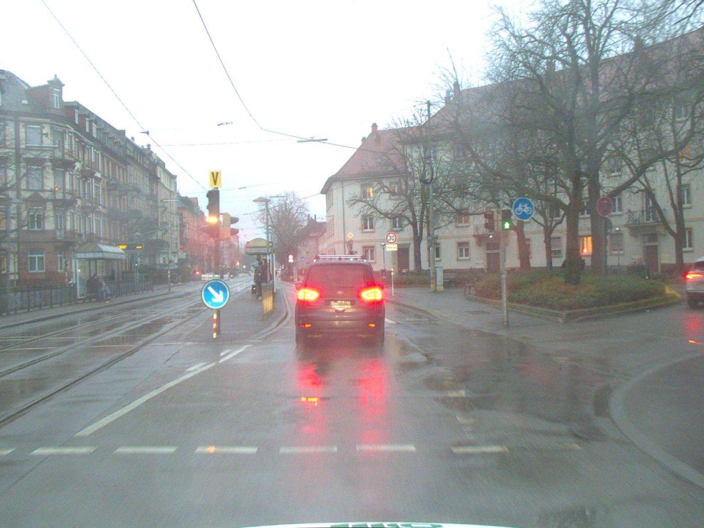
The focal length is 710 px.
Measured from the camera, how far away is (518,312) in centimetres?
2225

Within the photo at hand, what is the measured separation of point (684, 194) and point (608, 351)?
4469 cm

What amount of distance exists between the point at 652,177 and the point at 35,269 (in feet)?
178

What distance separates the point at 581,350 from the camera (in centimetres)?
1240

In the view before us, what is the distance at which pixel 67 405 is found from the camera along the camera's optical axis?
8.03m

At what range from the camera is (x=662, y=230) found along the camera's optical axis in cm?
5310

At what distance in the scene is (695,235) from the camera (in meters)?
50.8

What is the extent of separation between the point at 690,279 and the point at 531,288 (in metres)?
4.90

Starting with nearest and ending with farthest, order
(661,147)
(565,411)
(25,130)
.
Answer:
1. (565,411)
2. (661,147)
3. (25,130)

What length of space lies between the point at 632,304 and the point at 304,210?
11.8 m

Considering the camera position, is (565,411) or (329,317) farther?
(329,317)

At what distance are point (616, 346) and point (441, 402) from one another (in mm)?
5705

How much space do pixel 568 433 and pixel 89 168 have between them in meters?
77.6

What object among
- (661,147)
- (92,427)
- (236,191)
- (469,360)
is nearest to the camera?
(92,427)

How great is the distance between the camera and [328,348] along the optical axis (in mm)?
13620

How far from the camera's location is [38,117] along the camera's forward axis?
6596cm

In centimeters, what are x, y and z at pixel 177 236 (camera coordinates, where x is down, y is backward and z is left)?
(-57, -1592, 392)

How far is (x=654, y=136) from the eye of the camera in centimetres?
2441

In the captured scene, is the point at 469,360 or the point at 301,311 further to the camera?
the point at 301,311

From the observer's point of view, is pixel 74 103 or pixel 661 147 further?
pixel 74 103

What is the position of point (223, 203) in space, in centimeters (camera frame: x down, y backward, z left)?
(-136, -1688, 306)

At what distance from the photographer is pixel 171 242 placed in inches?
622

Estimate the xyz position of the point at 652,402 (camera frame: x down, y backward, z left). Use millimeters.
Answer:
(1453, -7834, -3306)
